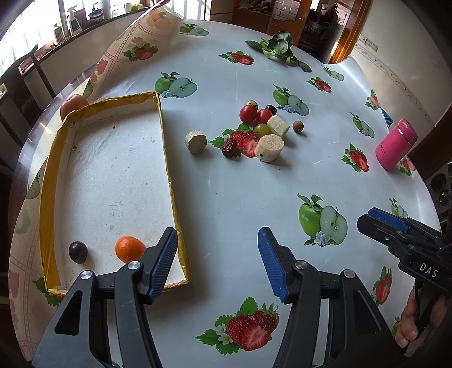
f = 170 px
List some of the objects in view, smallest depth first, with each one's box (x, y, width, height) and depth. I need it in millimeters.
1. orange fruit: [115, 236, 31, 27]; 148 mm
2. dark purple grape: [69, 241, 19, 23]; 148 mm
3. green grape: [254, 123, 16, 16]; 266 mm
4. red cherry tomato: [239, 104, 18, 20]; 274 mm
5. red cherry tomato: [256, 108, 17, 16]; 275 mm
6. brown round nut: [292, 120, 12, 14]; 285 mm
7. green leafy vegetable: [245, 31, 67, 41]; 380 mm

